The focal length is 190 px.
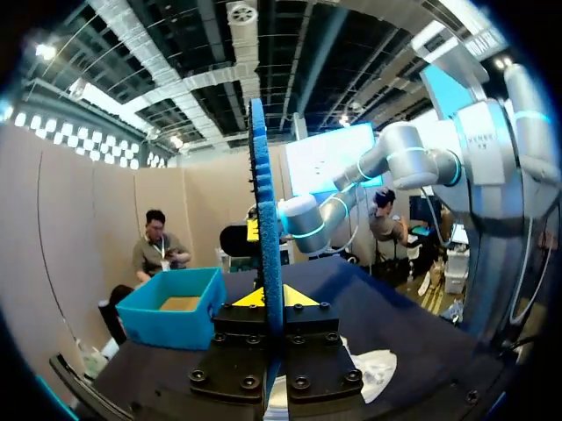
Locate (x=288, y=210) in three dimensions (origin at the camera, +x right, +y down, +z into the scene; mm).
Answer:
(23, -10, 469)

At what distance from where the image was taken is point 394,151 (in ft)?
1.28

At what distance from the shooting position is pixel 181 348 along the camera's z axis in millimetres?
379

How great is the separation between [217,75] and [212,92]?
1095 mm

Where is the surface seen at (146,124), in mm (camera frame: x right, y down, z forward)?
(-4629, -3133, 4667)

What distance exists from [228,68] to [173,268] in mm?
4856

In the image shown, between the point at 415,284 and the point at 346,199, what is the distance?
195.5cm

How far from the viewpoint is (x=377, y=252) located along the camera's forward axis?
210.7 cm

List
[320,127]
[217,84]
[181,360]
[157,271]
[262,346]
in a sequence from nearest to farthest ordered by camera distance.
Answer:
[262,346] → [181,360] → [157,271] → [217,84] → [320,127]

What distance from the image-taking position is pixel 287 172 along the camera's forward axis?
7.833 feet

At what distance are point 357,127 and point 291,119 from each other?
6022 mm

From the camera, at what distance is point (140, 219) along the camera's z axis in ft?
6.42

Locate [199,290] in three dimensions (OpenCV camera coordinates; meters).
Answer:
(-0.358, 0.343, 0.734)

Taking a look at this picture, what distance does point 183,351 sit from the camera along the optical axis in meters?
0.37

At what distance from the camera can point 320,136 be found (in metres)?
1.86

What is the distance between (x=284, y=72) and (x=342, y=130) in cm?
445.0

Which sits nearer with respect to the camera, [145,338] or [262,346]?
[262,346]

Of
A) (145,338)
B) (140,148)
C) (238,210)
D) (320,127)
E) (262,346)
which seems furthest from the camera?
(320,127)

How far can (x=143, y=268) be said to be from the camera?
133.3cm

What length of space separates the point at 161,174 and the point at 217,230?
1.17m

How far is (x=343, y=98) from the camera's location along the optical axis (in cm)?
569.8

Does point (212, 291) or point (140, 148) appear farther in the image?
point (140, 148)
